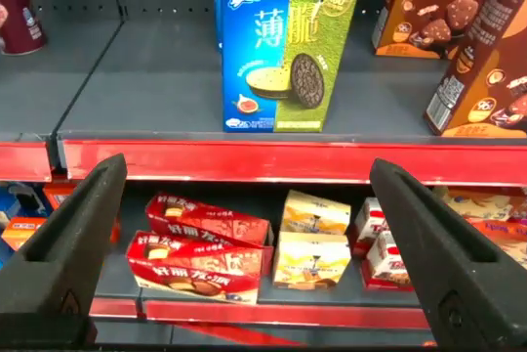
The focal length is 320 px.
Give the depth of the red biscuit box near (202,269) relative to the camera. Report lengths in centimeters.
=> 53.9 centimeters
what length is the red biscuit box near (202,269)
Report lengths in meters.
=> 0.228 meters
